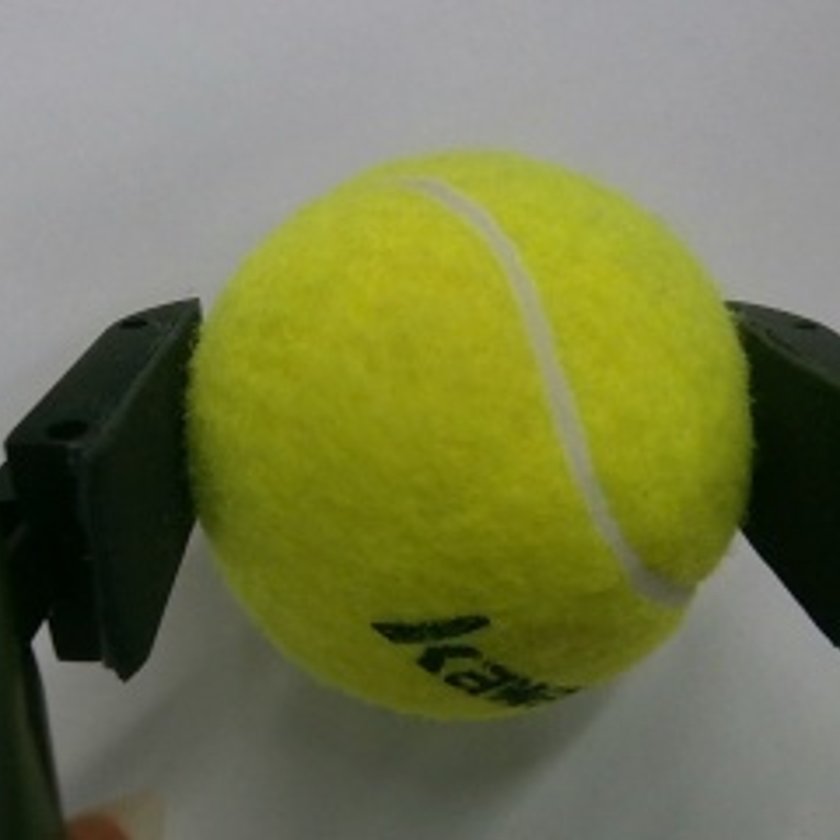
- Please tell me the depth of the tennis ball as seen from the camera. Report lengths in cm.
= 5.8
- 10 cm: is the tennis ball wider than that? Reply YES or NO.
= NO
